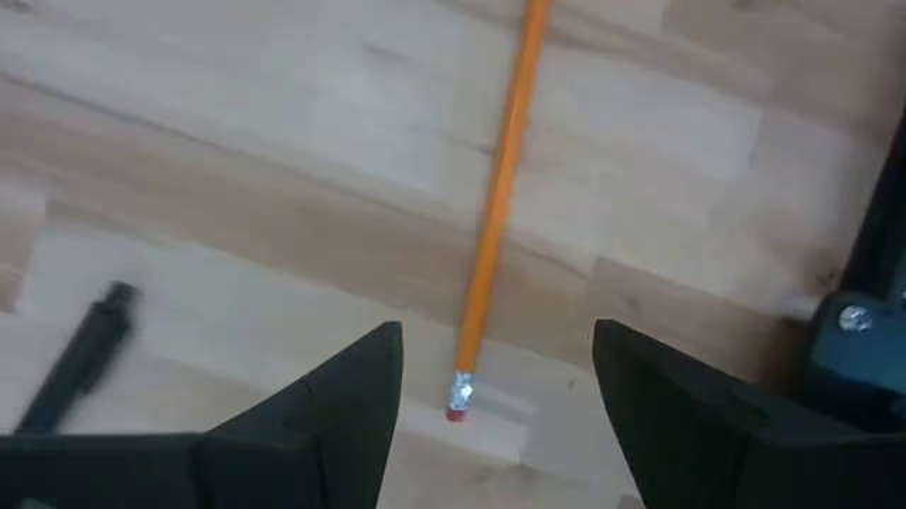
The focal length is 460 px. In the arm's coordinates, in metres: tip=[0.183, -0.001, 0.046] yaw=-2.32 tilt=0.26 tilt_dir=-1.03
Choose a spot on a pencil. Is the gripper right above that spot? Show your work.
Pencil: pixel (494, 224)
Spot straight below the gripper: (470, 290)
Error right in the image ~ 0.009 m
Error up in the image ~ 0.024 m
Image right, in the arm's axes = (cos(yaw), sin(yaw)) = (cos(-2.32), sin(-2.32)) = (-0.681, -0.732)
Image up, in the arm's axes = (-sin(yaw), cos(yaw)) = (0.732, -0.681)
Move = error right * image right + error up * image up = 0.009 * (-0.681, -0.732) + 0.024 * (0.732, -0.681) = (0.011, -0.023) m
New position = tip + move = (0.183, -0.001) + (0.011, -0.023) = (0.194, -0.024) m
Length of the move = sqrt(0.011**2 + (-0.023)**2) = 0.025 m
Lined up (within 0.02 m)? 0.025 >= 0.02, so no
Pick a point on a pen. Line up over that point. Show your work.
Pen: pixel (71, 358)
Spot straight below the gripper: (470, 290)
Error right in the image ~ -0.139 m
Error up in the image ~ -0.021 m
Image right, in the arm's axes = (cos(yaw), sin(yaw)) = (cos(-2.32), sin(-2.32)) = (-0.681, -0.732)
Image up, in the arm's axes = (-sin(yaw), cos(yaw)) = (0.732, -0.681)
Move = error right * image right + error up * image up = -0.139 * (-0.681, -0.732) + (-0.021) * (0.732, -0.681) = (0.079, 0.116) m
New position = tip + move = (0.183, -0.001) + (0.079, 0.116) = (0.262, 0.115) m
Length of the move = sqrt(0.079**2 + 0.116**2) = 0.140 m
Already lined up (within 0.02 m)? 0.140 >= 0.02, so no
